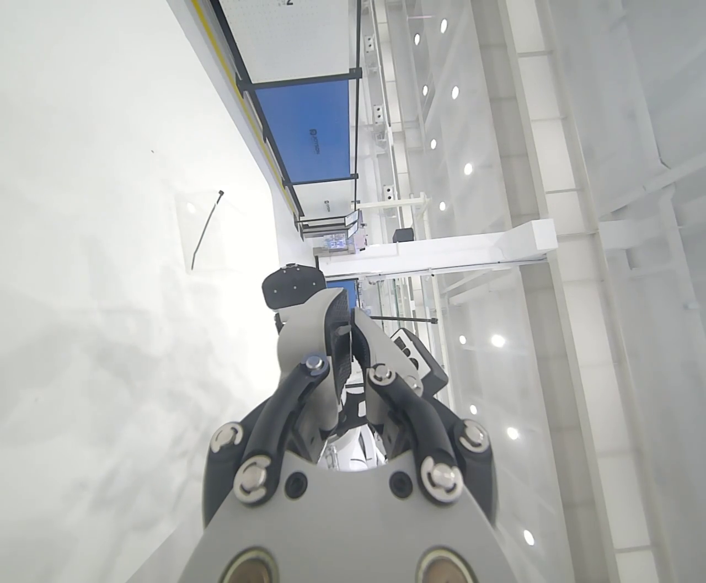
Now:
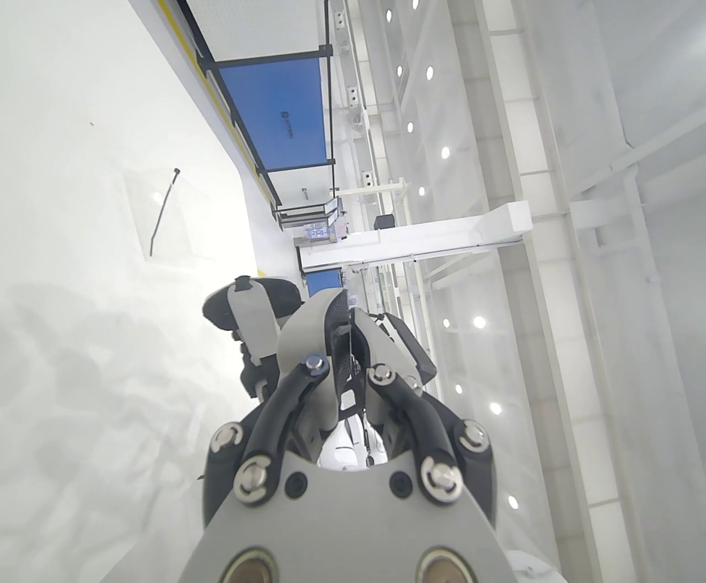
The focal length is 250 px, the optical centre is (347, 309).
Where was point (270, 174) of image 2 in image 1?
[295, 187]
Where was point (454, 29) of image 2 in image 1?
[481, 50]
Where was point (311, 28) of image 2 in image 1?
[342, 52]
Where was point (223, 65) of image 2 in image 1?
[259, 86]
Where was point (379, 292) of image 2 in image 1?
[395, 305]
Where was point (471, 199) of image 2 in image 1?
[493, 215]
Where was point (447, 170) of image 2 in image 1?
[469, 186]
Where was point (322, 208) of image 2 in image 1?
[343, 220]
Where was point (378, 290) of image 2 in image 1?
[393, 302]
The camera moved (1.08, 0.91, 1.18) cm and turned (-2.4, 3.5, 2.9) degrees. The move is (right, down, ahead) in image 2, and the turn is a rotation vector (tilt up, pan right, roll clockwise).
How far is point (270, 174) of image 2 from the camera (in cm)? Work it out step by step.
Match in image 1: (295, 187)
Lens distortion: small
Without the rotation = (295, 187) rotated by (2.4, -3.5, -2.9) degrees = (271, 175)
Parallax in x = 271 - 270 = 1 px, too small to triangulate
Depth ~ 301.6 cm
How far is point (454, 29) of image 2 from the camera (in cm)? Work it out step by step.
Match in image 1: (481, 50)
Lens distortion: too large to triangulate
Depth ~ 317.5 cm
